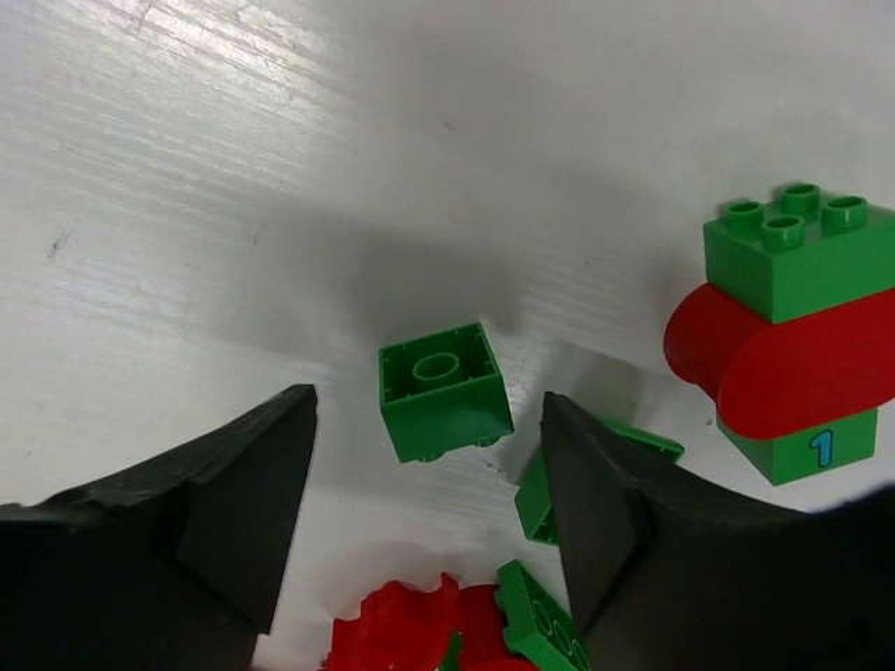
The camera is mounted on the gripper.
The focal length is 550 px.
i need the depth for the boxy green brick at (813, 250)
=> Estimated at 5.2 in.
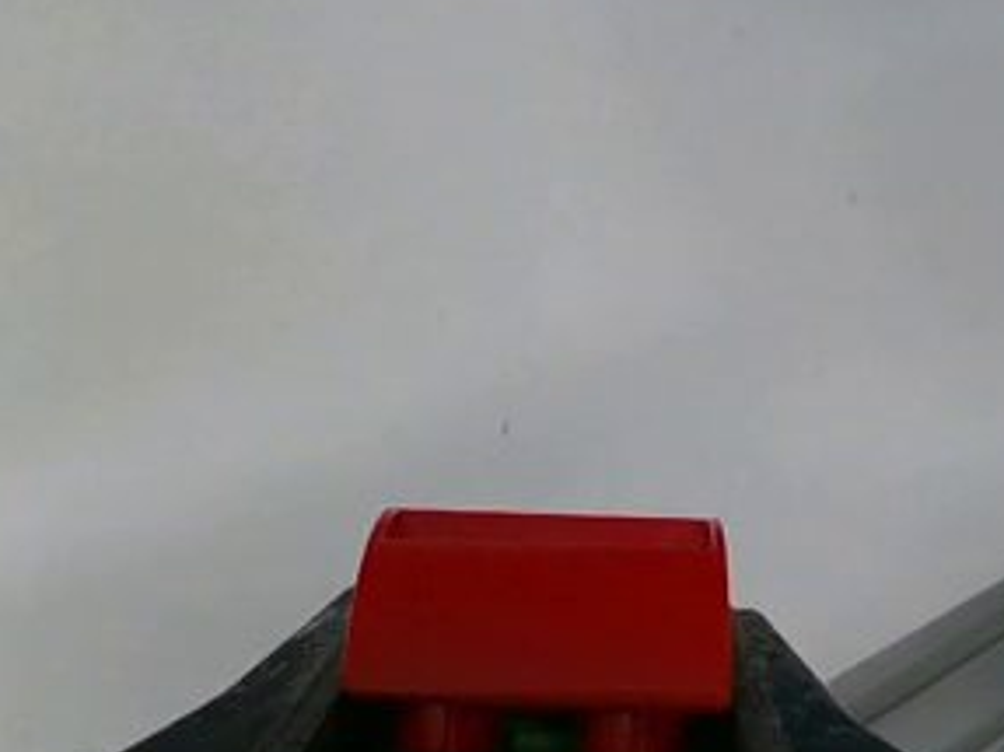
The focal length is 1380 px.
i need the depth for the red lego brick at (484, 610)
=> Estimated at 4.8 in.
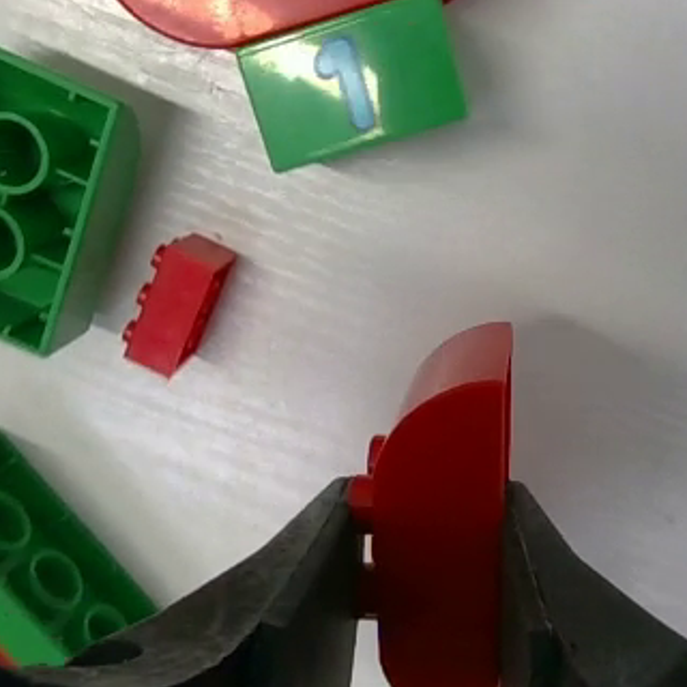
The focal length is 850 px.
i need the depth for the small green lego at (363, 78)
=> Estimated at 4.9 in.
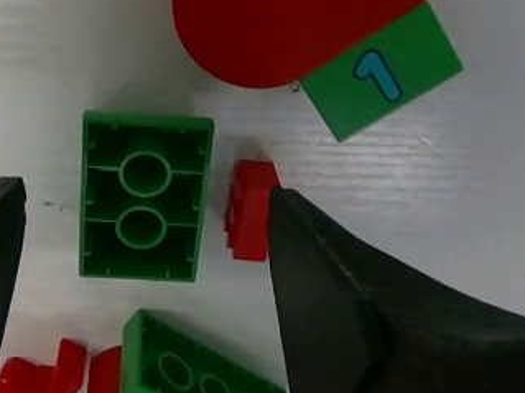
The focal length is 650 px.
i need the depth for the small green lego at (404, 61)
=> Estimated at 5.5 in.
